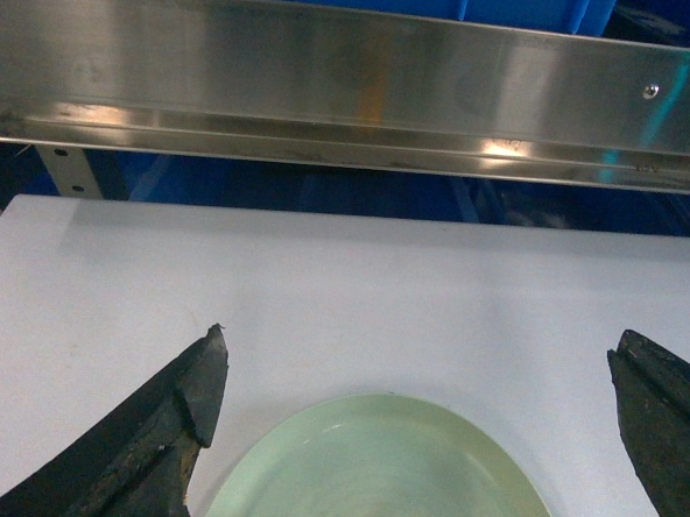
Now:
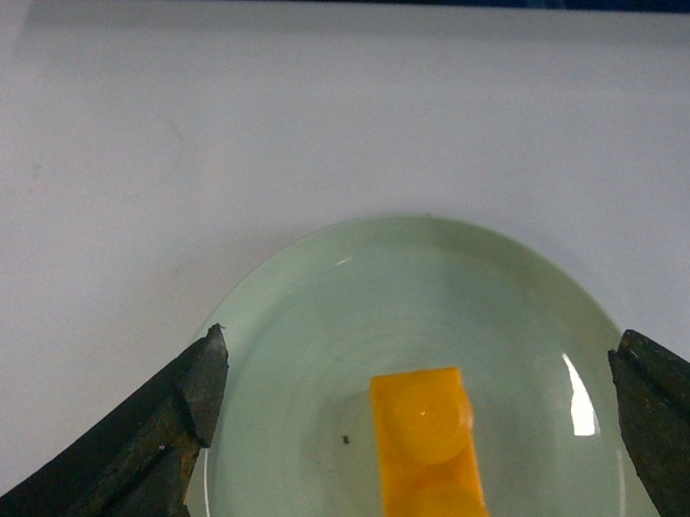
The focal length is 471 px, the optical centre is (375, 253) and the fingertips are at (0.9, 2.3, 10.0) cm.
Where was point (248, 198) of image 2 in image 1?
[250, 374]
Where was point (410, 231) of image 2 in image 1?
[378, 406]
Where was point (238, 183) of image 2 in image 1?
[242, 361]
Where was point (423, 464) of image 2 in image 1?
out of view
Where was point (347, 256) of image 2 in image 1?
[329, 426]
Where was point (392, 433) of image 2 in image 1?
out of view
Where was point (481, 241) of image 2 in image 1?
[433, 415]
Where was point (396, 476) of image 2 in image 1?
out of view
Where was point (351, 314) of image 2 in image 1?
[332, 475]
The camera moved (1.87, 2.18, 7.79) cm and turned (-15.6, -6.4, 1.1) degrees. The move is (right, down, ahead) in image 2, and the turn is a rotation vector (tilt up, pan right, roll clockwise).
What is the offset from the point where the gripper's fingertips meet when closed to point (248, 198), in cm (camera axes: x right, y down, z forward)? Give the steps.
Match in image 1: (250, 374)
Lens distortion: small
Corrected for the turn = (250, 374) rotated by (15.6, 6.4, -1.1) degrees = (309, 244)
Shift in x = 309 - 248 = 61 px
Pixels from centre = 309 - 375 = -66 px
Depth = (focal length * move right - pixels from centre * move ahead) / shift = (471 * 1.87 - (-66) * 7.79) / 61 = (880.77 - (-514.14)) / 61 = 1394.91 / 61 = 22.9 cm
Right of the camera = (x - centre x) * depth / focal length = (248 - 375) * 22.9 / 471 = -6.2 cm
Down from the camera = (y - centre y) * depth / focal length = (198 - 253) * 22.9 / 471 = -2.7 cm
Offset = (right, down, depth) - fingertips = (-6.2, -2.7, 22.9) - (0.9, 2.3, 10.0) = (-7.1, -5.0, 12.9) cm
Is that point where the fingertips would close? no
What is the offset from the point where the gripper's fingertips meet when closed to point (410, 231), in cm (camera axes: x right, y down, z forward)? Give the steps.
Match in image 1: (378, 406)
Lens distortion: small
Corrected for the turn = (378, 406) rotated by (15.6, 6.4, -1.1) degrees = (431, 273)
Shift in y = 273 - 231 = 42 px
Pixels from centre = 273 - 253 = 20 px
Depth = (focal length * move down - pixels from centre * move ahead) / shift = (471 * 2.18 - 20 * 7.79) / 42 = (1026.78 - 155.8) / 42 = 870.98 / 42 = 20.7 cm
Right of the camera = (x - centre x) * depth / focal length = (410 - 375) * 20.7 / 471 = 1.5 cm
Down from the camera = (y - centre y) * depth / focal length = (231 - 253) * 20.7 / 471 = -1.0 cm
Offset = (right, down, depth) - fingertips = (1.5, -1.0, 20.7) - (0.9, 2.3, 10.0) = (0.6, -3.3, 10.7) cm
Is that point where the fingertips would close? no
